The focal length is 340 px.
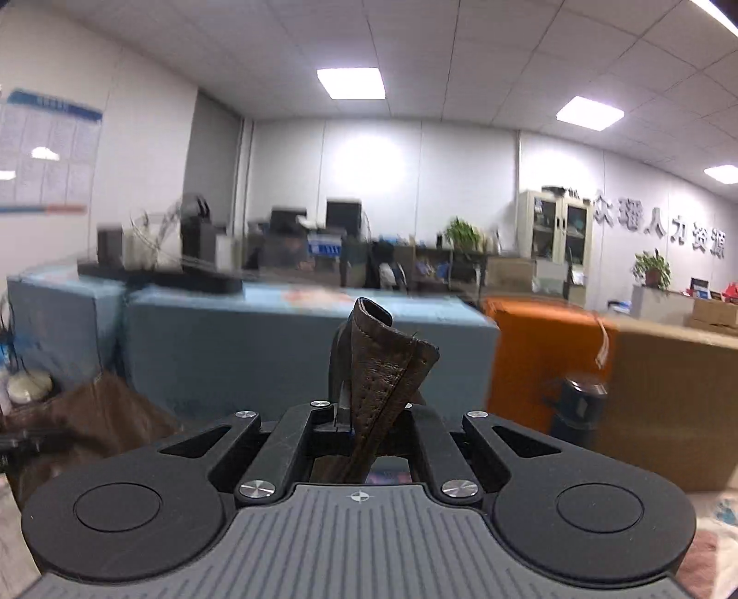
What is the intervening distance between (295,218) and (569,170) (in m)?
3.33

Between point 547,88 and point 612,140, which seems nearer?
point 547,88

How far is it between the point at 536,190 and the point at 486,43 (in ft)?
6.05

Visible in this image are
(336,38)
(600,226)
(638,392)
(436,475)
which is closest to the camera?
(436,475)

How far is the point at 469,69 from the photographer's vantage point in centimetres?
229.6

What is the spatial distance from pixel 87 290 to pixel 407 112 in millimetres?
3924

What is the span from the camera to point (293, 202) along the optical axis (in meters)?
4.07

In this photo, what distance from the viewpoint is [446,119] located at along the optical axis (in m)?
3.54

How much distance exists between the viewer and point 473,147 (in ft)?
11.82

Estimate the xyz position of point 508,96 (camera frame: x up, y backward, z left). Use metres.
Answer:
(2.018, -2.629, -1.446)

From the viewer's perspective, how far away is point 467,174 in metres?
3.67

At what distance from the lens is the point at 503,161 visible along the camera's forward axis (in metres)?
3.56

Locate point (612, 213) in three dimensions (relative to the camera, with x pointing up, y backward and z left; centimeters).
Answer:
(114.3, -327.5, -313.8)

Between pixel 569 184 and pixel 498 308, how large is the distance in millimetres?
4004

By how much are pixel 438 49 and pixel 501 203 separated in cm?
206.3

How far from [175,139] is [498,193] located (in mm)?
3520

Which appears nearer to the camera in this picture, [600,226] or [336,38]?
[336,38]

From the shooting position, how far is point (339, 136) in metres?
3.87

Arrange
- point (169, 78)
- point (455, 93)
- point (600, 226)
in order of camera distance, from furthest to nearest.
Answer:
1. point (600, 226)
2. point (455, 93)
3. point (169, 78)

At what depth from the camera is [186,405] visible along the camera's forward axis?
0.40 meters

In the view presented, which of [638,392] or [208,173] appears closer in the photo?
[638,392]

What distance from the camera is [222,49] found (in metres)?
2.09

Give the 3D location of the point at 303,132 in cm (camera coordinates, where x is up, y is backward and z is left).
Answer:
(220.9, -393.4, 68.3)
